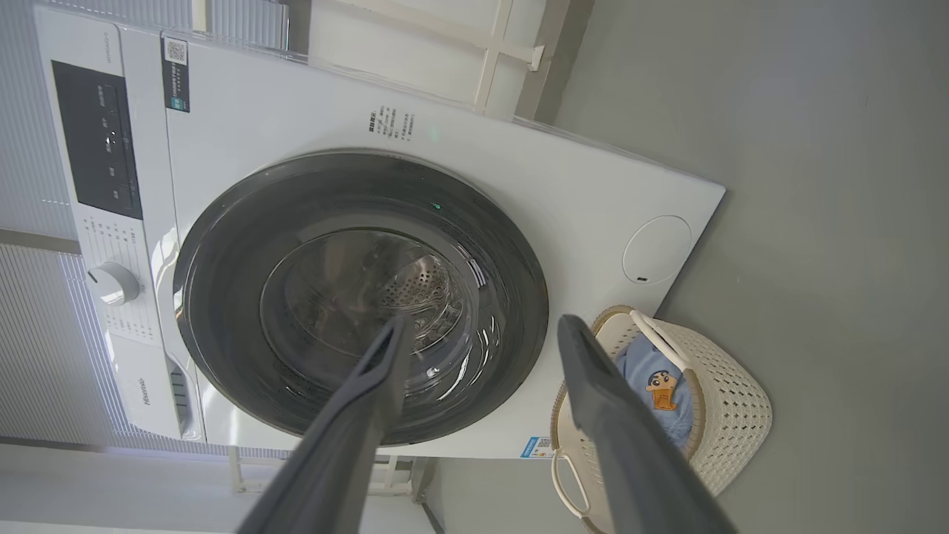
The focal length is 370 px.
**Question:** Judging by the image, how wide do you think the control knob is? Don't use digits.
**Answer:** Fifty-four millimetres.

